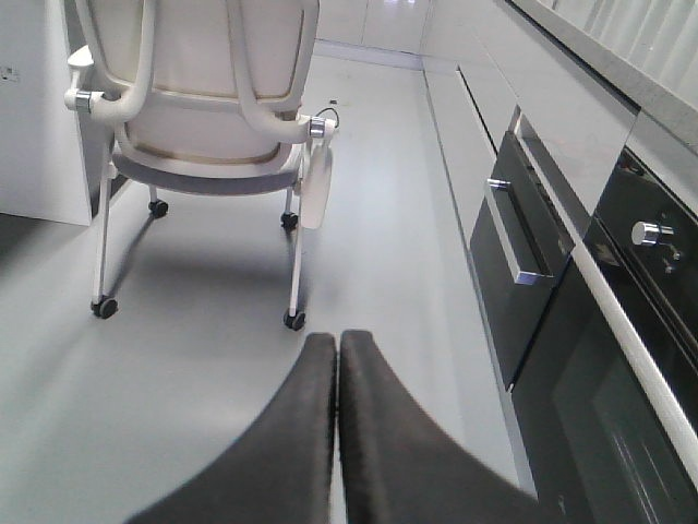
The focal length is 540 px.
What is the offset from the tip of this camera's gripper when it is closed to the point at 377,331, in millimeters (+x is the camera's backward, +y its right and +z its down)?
(-1353, 112, 224)

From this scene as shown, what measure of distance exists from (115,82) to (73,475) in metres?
0.76

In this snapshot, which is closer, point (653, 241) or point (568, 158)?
point (653, 241)

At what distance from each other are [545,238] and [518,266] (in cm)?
7.8

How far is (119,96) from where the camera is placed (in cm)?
108.4

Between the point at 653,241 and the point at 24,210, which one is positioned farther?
the point at 24,210

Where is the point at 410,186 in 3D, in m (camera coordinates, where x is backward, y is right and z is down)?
(-2.249, 0.309, -0.219)

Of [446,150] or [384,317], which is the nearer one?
[384,317]

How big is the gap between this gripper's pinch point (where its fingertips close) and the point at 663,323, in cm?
67.8

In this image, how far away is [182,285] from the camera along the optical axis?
1.53m

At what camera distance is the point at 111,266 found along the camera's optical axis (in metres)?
1.56

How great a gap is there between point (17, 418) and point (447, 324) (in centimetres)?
106.2

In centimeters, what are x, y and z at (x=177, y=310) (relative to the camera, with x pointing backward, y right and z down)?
(-143.9, -42.5, 19.2)

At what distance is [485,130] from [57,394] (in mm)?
1412

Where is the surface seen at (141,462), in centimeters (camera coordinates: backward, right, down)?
(-107.0, -38.5, 44.1)

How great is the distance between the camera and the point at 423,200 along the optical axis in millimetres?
2148

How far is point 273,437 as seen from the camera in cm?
7.6

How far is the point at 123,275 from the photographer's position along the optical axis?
1535 millimetres

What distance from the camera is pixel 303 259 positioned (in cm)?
170.3

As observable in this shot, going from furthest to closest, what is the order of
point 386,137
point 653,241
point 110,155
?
point 386,137, point 110,155, point 653,241

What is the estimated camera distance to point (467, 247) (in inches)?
72.15

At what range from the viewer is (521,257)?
114.1 cm

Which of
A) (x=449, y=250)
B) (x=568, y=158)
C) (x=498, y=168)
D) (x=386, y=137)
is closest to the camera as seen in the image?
(x=568, y=158)

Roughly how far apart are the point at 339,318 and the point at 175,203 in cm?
77.5

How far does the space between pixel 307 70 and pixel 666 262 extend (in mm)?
712

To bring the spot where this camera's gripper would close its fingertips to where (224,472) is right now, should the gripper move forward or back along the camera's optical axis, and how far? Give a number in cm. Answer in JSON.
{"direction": "back", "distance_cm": 5.4}

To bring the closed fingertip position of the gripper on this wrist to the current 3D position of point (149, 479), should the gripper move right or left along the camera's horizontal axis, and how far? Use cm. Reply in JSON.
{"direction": "left", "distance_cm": 36.0}
